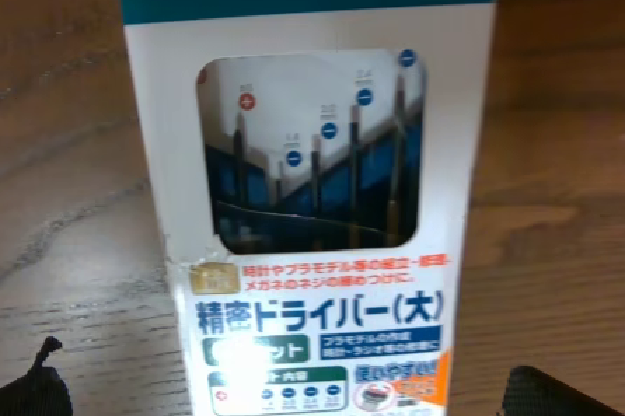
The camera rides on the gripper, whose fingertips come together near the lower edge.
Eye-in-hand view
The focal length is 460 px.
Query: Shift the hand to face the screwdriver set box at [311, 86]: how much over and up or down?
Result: right 0.7 cm / up 5.9 cm
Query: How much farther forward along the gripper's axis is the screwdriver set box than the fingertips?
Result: 4.5 cm
